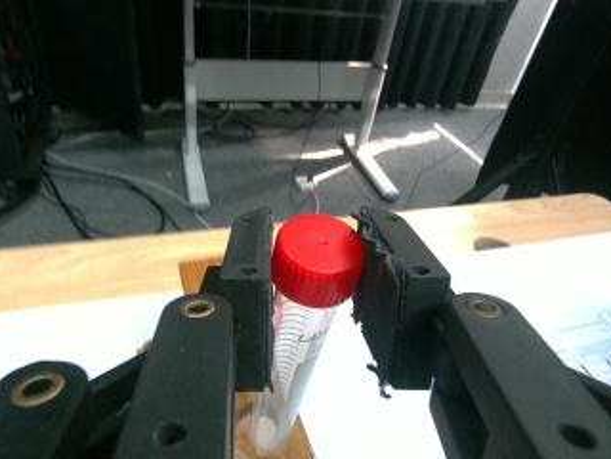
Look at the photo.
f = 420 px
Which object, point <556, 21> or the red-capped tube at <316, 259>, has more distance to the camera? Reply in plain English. Point <556, 21> is deeper.
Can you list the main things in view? Black gripper, capped tube, wooden table, white sheets, metal stand legs, cables, dark curtains
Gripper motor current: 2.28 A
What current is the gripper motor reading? 2.28 A
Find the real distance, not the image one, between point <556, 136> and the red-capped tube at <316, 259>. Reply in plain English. Approximately 1.5 metres.
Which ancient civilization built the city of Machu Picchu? Machu Picchu was built by the Inca in the 15th century.
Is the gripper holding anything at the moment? Yes, a clear plastic tube with a red screw cap is between its jaws.
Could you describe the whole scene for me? A black gripper has a clear tube with a red cap between its jaws, above a wooden table partly covered by white sheets. Beyond the table, a light-coloured metal stand rests on a grey floor with cables running across it. Dark curtains hang in the background.
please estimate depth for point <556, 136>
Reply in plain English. I'd estimate 1.4 metres.
